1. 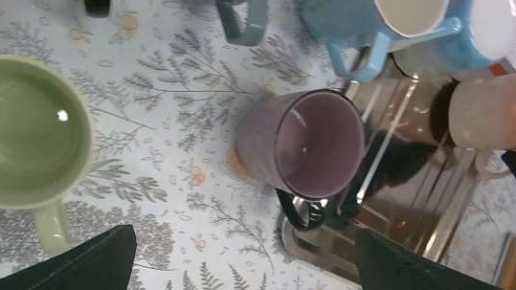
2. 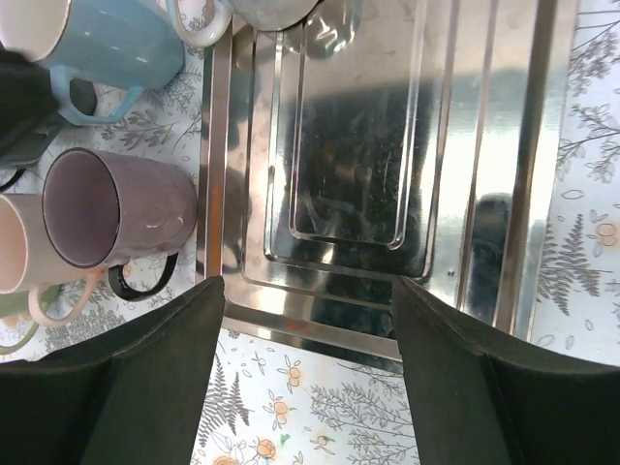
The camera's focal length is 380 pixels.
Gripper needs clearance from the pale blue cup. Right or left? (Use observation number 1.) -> Left.
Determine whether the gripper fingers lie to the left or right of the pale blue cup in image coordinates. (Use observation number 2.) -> Right.
